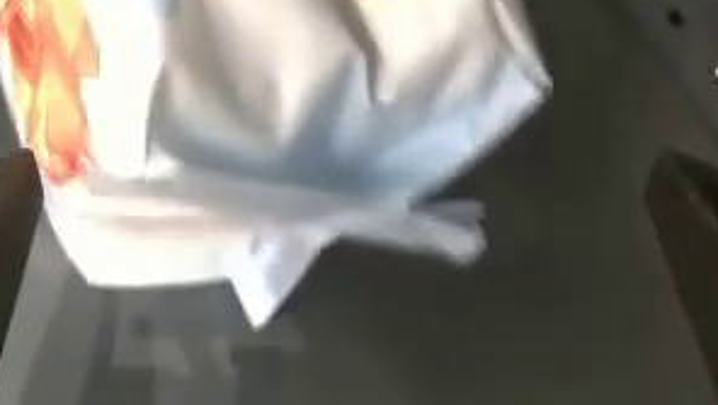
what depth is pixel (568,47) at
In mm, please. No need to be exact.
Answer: Estimated at 262 millimeters.
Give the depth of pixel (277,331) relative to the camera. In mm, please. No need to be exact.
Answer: It's roughly 195 millimeters from the lens.
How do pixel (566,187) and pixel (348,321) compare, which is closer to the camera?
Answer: Pixel (348,321) is nearer.
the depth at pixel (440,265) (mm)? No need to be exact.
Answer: Roughly 219 millimeters.
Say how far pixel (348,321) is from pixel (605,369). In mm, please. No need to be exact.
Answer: ~79 millimeters
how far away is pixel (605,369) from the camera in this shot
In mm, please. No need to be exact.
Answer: I'd say 231 millimeters.
